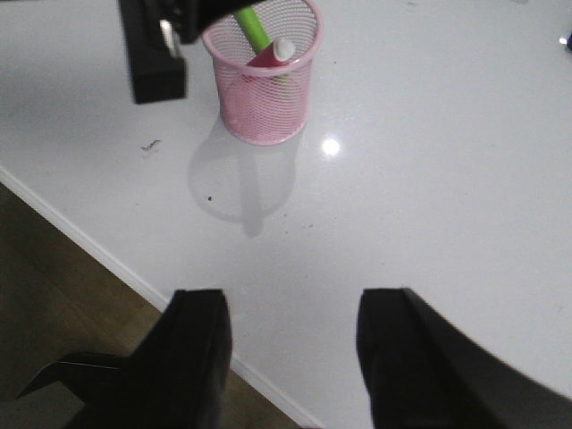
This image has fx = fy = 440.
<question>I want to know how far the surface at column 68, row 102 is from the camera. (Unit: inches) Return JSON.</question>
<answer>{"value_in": 16.0}</answer>
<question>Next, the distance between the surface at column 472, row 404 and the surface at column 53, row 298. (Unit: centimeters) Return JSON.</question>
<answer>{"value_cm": 125.5}</answer>
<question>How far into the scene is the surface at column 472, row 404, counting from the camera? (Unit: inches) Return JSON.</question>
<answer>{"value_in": 2.7}</answer>
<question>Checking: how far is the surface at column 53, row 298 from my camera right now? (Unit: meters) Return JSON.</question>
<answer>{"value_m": 1.140}</answer>
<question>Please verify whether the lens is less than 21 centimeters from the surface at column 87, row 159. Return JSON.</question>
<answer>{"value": false}</answer>
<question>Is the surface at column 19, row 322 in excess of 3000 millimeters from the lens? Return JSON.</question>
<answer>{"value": false}</answer>
